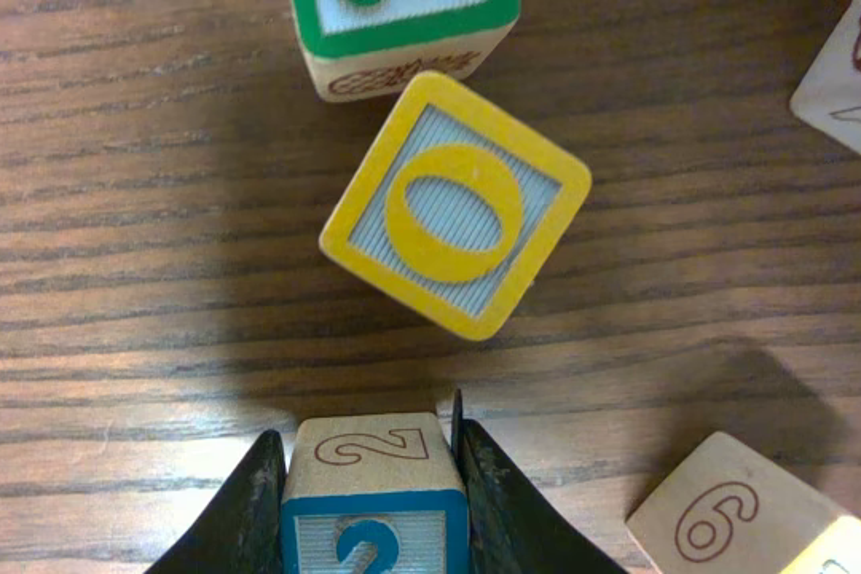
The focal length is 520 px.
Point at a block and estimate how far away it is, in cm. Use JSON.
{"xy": [463, 200], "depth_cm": 7.2}
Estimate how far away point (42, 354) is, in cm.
10.7
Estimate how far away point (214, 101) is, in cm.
10.0
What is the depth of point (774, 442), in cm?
11.0
